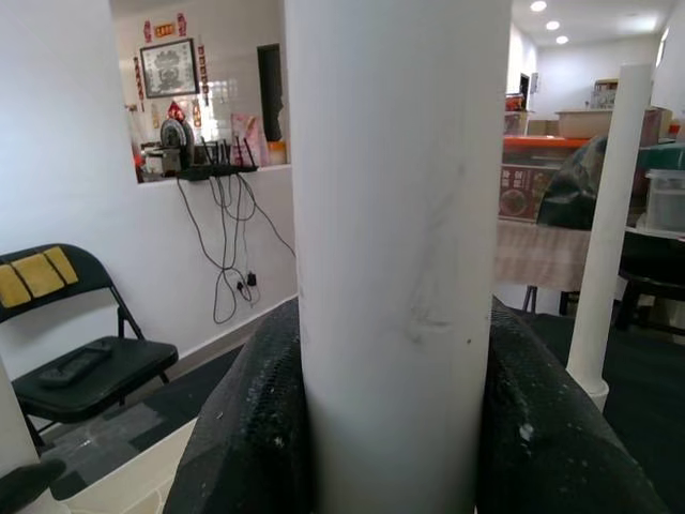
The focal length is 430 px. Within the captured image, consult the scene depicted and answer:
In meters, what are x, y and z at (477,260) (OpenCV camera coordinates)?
(0.018, 0.001, 0.060)

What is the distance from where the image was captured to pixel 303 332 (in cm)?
6.7

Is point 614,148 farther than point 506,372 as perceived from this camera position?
Yes

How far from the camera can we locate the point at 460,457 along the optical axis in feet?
0.212

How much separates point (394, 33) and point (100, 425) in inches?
24.68

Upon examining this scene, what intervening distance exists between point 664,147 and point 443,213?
1115 mm

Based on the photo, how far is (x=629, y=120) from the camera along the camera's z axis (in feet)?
1.245

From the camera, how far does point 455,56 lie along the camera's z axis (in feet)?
0.183

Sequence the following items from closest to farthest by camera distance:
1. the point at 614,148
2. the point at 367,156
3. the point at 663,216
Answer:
the point at 367,156, the point at 614,148, the point at 663,216

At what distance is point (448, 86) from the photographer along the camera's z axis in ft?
0.183

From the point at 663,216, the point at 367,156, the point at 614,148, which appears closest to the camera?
the point at 367,156

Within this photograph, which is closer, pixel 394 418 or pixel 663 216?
pixel 394 418

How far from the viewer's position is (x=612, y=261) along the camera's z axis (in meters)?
0.449

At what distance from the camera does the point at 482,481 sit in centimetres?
6.5

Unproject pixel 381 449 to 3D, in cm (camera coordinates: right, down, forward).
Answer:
(0.5, 2.8, 6.2)

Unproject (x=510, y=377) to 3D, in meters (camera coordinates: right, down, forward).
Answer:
(0.024, 0.018, 0.063)

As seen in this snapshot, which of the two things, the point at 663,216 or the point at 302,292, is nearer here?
the point at 302,292

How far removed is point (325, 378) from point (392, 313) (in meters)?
0.014

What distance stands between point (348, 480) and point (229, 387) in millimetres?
23

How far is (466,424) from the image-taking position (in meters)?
0.064

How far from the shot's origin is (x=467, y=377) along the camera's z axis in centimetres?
6.3

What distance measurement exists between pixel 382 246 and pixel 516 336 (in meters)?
0.032
